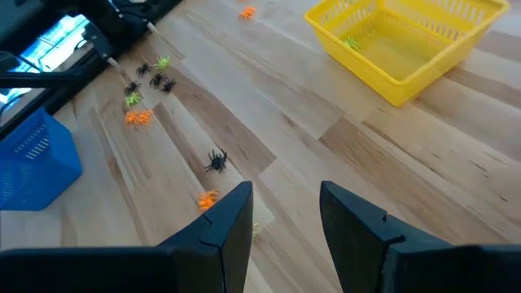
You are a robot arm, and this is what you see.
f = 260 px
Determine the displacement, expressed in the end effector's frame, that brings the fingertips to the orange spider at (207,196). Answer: 7.9 cm left, 10.6 cm down, 17.1 cm forward
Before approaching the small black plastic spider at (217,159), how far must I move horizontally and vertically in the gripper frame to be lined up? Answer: 7.1 cm left, 7.4 cm down
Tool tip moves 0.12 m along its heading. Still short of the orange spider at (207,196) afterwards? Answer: Yep
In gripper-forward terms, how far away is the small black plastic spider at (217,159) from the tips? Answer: ~20.4 cm
